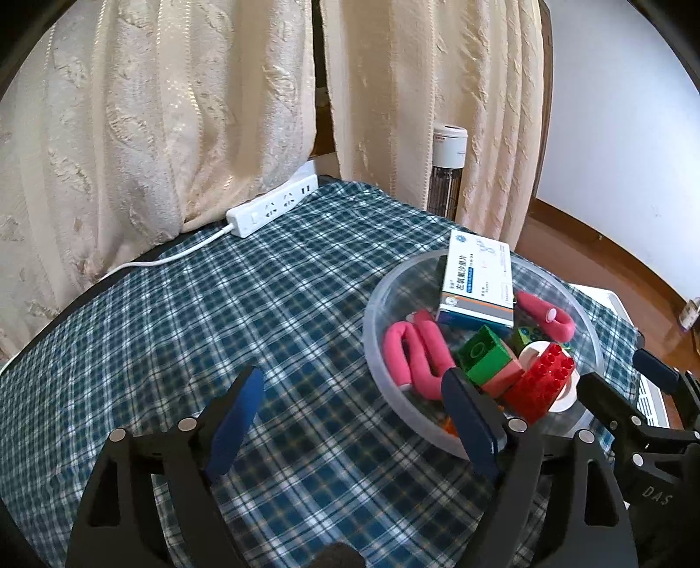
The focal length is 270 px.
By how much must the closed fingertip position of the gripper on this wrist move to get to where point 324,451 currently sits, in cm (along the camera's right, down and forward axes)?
(-1.8, 7.4, 3.5)

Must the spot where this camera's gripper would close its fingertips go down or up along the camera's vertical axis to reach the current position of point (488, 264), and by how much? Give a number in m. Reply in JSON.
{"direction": "up", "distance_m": 0.062}

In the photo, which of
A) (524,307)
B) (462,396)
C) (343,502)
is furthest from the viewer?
(524,307)

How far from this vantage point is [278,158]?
0.343 metres

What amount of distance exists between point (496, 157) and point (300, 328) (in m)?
1.090

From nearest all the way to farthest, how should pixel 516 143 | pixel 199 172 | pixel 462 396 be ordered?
1. pixel 462 396
2. pixel 199 172
3. pixel 516 143

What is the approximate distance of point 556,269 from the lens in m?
1.449

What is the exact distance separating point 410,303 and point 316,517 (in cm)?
20.4

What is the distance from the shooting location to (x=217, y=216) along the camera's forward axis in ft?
1.264

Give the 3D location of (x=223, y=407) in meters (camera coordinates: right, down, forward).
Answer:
(-0.044, 0.039, 0.080)

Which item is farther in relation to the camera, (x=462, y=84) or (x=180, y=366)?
(x=462, y=84)

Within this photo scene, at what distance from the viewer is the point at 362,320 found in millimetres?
250

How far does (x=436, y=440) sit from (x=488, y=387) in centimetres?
5.9

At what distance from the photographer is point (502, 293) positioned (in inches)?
7.76

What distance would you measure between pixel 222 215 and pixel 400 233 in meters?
0.279

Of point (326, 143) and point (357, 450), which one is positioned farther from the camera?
point (326, 143)

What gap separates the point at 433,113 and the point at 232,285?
481 millimetres

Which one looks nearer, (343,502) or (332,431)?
(343,502)

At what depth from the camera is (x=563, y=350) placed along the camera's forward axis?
0.571ft

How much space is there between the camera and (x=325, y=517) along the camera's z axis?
12.9 cm

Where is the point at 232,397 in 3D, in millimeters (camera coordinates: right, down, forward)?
(-43, 37, 86)

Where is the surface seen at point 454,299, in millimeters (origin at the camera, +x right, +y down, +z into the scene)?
(80, 3, 197)

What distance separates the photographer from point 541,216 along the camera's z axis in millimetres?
1975

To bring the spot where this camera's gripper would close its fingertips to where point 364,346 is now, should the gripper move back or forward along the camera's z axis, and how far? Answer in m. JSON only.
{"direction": "forward", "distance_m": 0.062}

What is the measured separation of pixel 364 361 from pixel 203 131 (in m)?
0.416

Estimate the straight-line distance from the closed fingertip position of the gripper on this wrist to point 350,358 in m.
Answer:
0.093

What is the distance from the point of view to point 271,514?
129 mm
